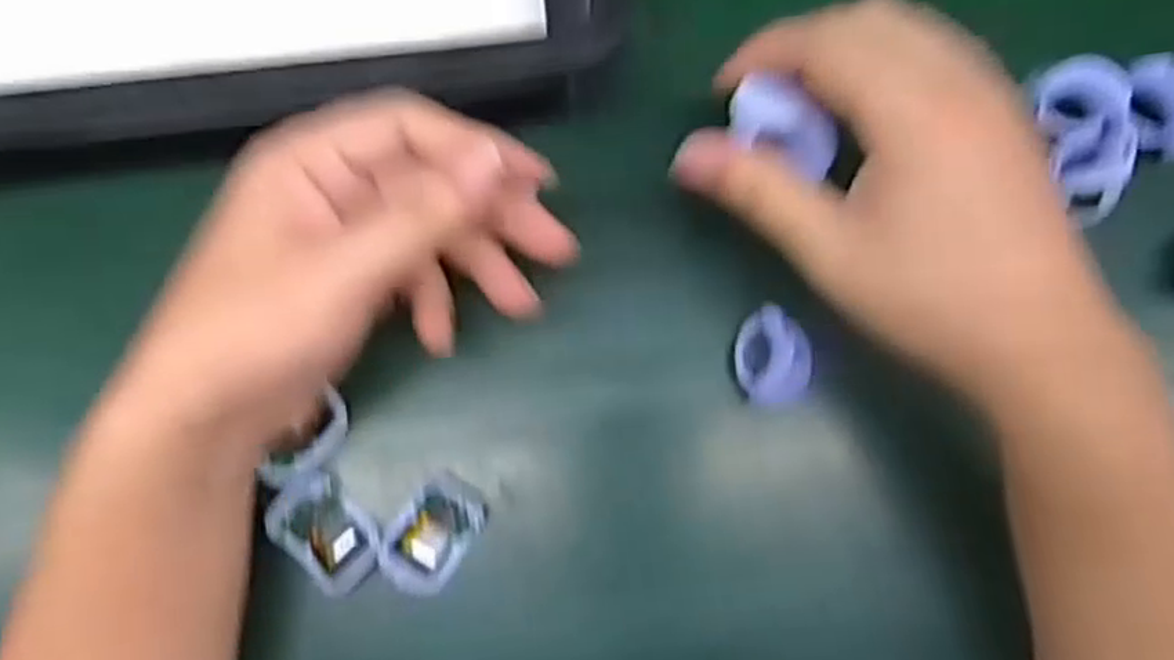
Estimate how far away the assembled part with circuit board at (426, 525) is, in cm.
37.7
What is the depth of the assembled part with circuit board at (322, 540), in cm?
37.6
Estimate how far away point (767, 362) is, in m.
0.372
